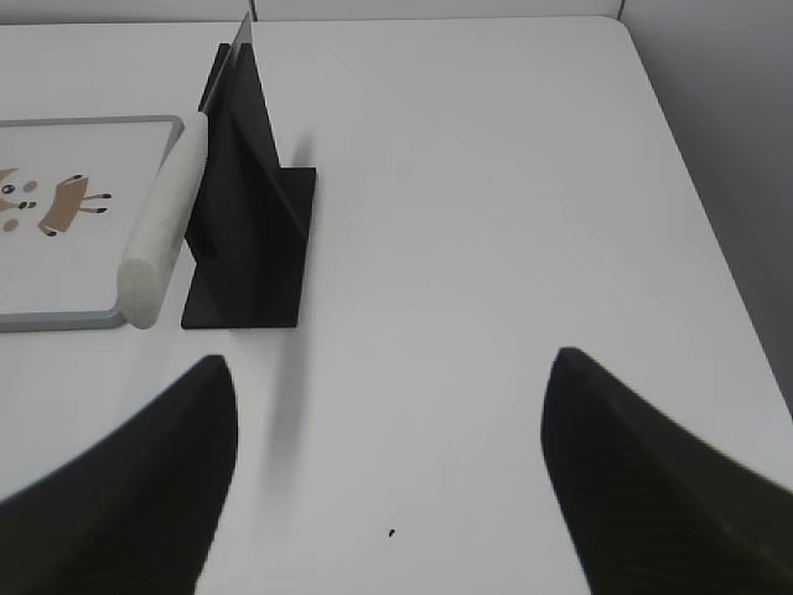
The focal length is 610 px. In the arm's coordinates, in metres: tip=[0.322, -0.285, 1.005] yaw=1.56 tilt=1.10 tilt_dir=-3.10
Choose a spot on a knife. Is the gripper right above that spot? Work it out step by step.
Knife: pixel (165, 237)
Going straight down, the gripper lands: below the image
Error right in the image ~ -0.105 m
Error up in the image ~ 0.126 m
Image right, in the arm's axes = (cos(yaw), sin(yaw)) = (cos(1.56), sin(1.56)) = (0.011, 1.000)
Image up, in the arm's axes = (-sin(yaw), cos(yaw)) = (-1.000, 0.011)
Move = error right * image right + error up * image up = -0.105 * (0.011, 1.000) + 0.126 * (-1.000, 0.011) = (-0.127, -0.104) m
Target = tip + move = (0.322, -0.285) + (-0.127, -0.104) = (0.195, -0.389) m
Length of the move = sqrt((-0.127)**2 + (-0.104)**2) = 0.164 m
Lined up (within 0.02 m)? 0.164 >= 0.02, so no
